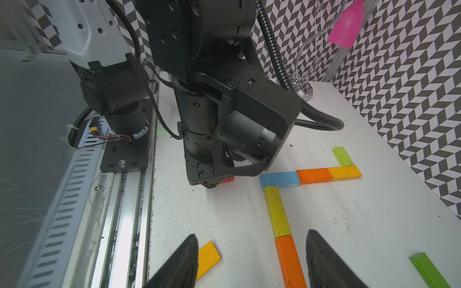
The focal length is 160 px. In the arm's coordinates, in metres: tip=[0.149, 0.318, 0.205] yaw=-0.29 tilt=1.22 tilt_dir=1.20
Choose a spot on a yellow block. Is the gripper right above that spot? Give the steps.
Yellow block: pixel (276, 212)
Going straight down, the gripper lands at: (212, 282)
Offset right in the image: about 0.105 m
Offset up in the image: about 0.099 m
Image right, in the arm's axes = (cos(yaw), sin(yaw)) = (cos(-0.29), sin(-0.29)) = (0.958, -0.286)
Image up, in the arm's axes = (-sin(yaw), cos(yaw)) = (0.286, 0.958)
Move = offset right * image right + offset up * image up = 0.105 * (0.958, -0.286) + 0.099 * (0.286, 0.958) = (0.129, 0.065) m
Goal = tip + move = (0.149, 0.318) + (0.129, 0.065) = (0.278, 0.383) m
Length of the move = sqrt(0.129^2 + 0.065^2) = 0.144 m
Lined up (within 0.02 m)? 0.144 >= 0.02, so no
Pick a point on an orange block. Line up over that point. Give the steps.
Orange block: pixel (289, 262)
Going straight down, the gripper lands at: (212, 282)
Offset right in the image: about 0.116 m
Offset up in the image: about 0.026 m
Image right, in the arm's axes = (cos(yaw), sin(yaw)) = (cos(-0.29), sin(-0.29)) = (0.958, -0.286)
Image up, in the arm's axes = (-sin(yaw), cos(yaw)) = (0.286, 0.958)
Move = offset right * image right + offset up * image up = 0.116 * (0.958, -0.286) + 0.026 * (0.286, 0.958) = (0.119, -0.008) m
Goal = tip + move = (0.149, 0.318) + (0.119, -0.008) = (0.268, 0.310) m
Length of the move = sqrt(0.119^2 + (-0.008)^2) = 0.119 m
Lined up before the move (within 0.02 m)? 0.119 >= 0.02, so no
